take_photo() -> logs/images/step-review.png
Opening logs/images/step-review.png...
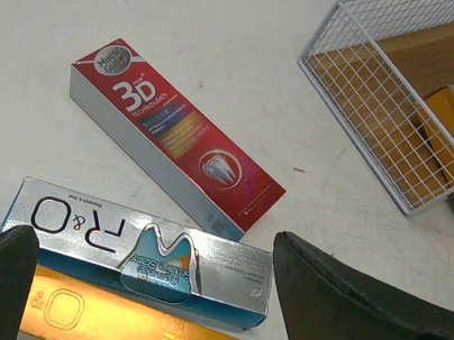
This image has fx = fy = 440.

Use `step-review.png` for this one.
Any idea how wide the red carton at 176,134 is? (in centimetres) Around 6.6 centimetres across.
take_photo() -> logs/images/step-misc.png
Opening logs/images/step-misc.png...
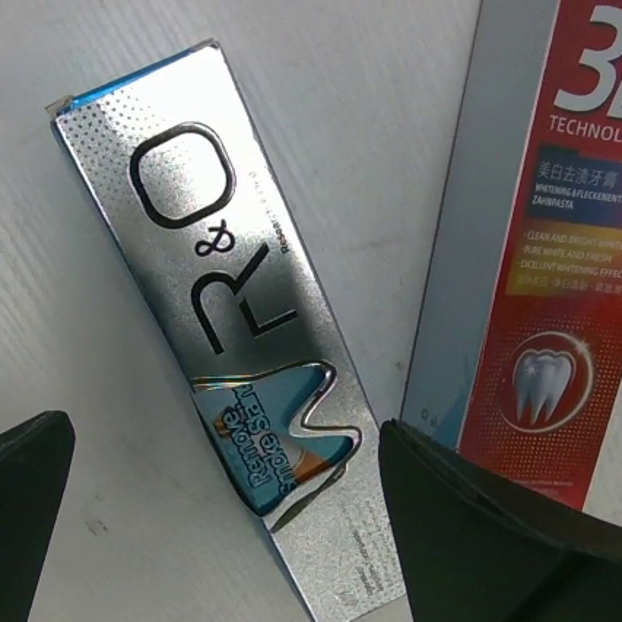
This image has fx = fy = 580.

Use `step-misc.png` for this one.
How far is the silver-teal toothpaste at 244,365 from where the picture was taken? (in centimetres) That's 16.6 centimetres.
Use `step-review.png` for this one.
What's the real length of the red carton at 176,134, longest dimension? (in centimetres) 19.1 centimetres end to end.
